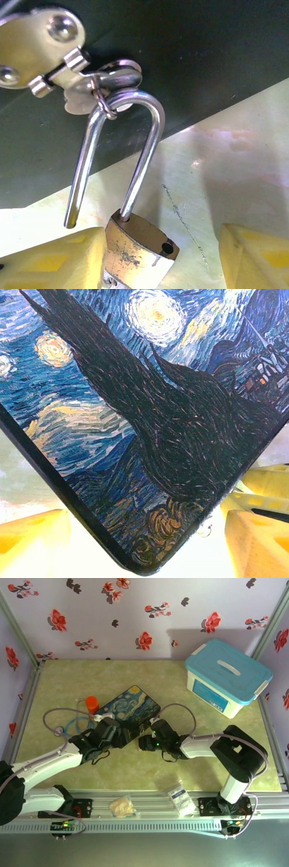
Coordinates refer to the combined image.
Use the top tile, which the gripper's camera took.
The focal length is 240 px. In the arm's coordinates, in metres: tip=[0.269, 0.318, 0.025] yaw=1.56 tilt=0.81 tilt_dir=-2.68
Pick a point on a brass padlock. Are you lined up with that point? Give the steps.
Brass padlock: at (136, 250)
Spot straight below the gripper: (164, 236)
Error right in the image: about -0.008 m
Error up in the image: about -0.004 m
Image right, in the arm's axes = (cos(yaw), sin(yaw)) = (cos(1.56), sin(1.56)) = (0.011, 1.000)
Image up, in the arm's axes = (-sin(yaw), cos(yaw)) = (-1.000, 0.011)
Move = error right * image right + error up * image up = -0.008 * (0.011, 1.000) + (-0.004) * (-1.000, 0.011) = (0.004, -0.008) m
Goal = tip + move = (0.269, 0.318) + (0.004, -0.008) = (0.273, 0.310) m
Distance to move = sqrt(0.004^2 + (-0.008)^2) = 0.009 m
Lined up (within 0.02 m)? 0.009 < 0.02, so yes
